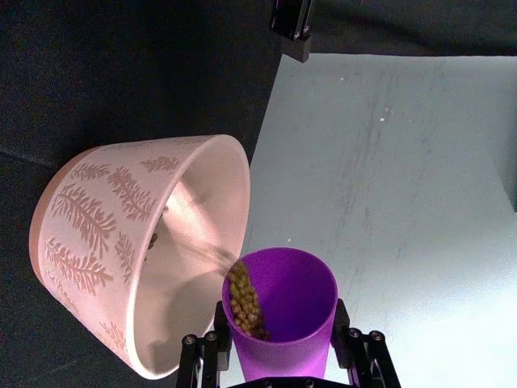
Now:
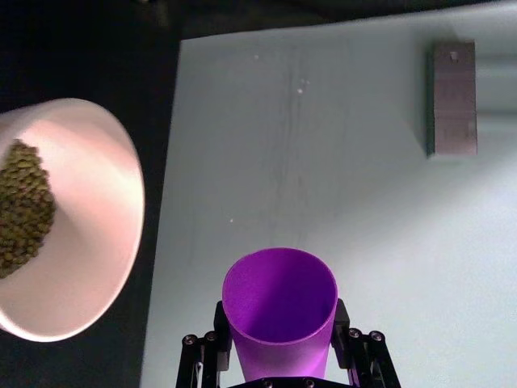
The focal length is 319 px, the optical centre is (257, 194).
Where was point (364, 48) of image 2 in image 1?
[460, 84]
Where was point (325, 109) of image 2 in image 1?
[405, 142]
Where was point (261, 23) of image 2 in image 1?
[354, 47]
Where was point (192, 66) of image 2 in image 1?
[275, 80]
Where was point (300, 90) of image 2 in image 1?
[382, 119]
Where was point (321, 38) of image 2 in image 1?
[413, 68]
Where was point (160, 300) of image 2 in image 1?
hidden
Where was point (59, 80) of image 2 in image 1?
[182, 97]
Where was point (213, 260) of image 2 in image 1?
hidden
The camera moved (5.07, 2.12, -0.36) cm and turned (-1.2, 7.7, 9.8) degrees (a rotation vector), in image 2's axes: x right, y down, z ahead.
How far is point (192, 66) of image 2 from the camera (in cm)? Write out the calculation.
In image 1: (275, 80)
Lens distortion: small
With the camera's turn undone = (275, 80) rotated by (1.2, -7.7, -9.8) degrees = (212, 74)
Parallax in x = 212 − 192 = 20 px
Pixels from centre = 212 − 257 = -45 px
Depth = (focal length × move right − pixels from centre × move ahead) ÷ parallax = (319 × 5.07 − (-45) × (-0.36)) ÷ 20 = (1617.33 − 16.2) ÷ 20 = 1601.13 ÷ 20 = 80.1 cm
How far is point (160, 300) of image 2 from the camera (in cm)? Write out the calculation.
In image 1: hidden, so can't triangulate
Estimated depth ≈ 74.0 cm
